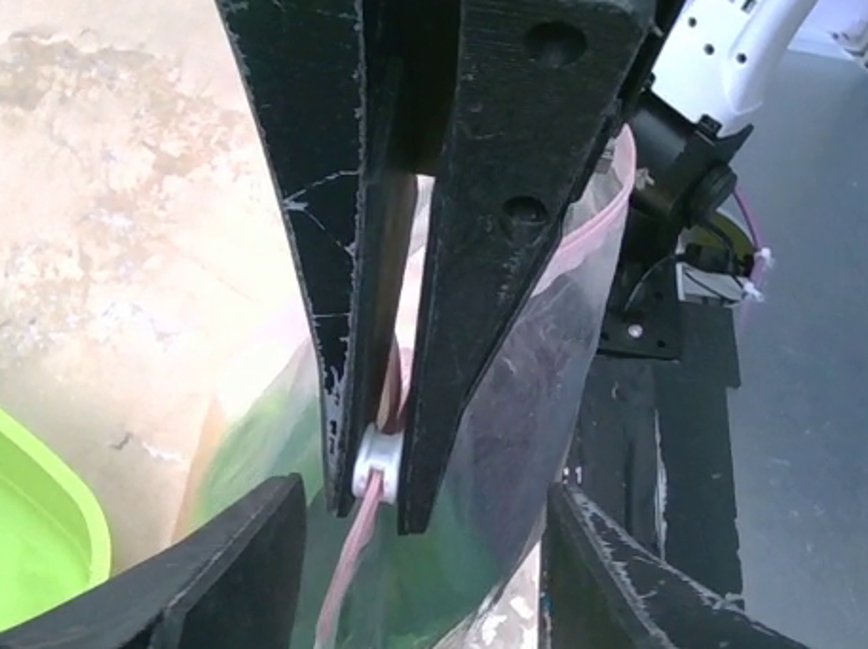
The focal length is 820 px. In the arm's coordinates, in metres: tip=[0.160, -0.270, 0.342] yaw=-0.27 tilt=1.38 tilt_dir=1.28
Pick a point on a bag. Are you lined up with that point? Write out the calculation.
Bag: at (367, 629)
Spot straight below the gripper: (415, 538)
Gap right in the picture ~ -0.008 m
Gap up in the picture ~ -0.015 m
Picture right, in the arm's axes = (cos(yaw), sin(yaw)) = (cos(-0.27), sin(-0.27)) = (0.964, -0.267)
Picture up, in the arm's axes = (-sin(yaw), cos(yaw)) = (0.267, 0.964)
Move = gap right * picture right + gap up * picture up = -0.008 * (0.964, -0.267) + (-0.015) * (0.267, 0.964) = (-0.012, -0.012) m
New position = tip + move = (0.160, -0.270) + (-0.012, -0.012) = (0.148, -0.282) m
Distance to move = sqrt((-0.012)**2 + (-0.012)**2) = 0.017 m
Lined up (within 0.02 m)? 0.017 < 0.02, so yes
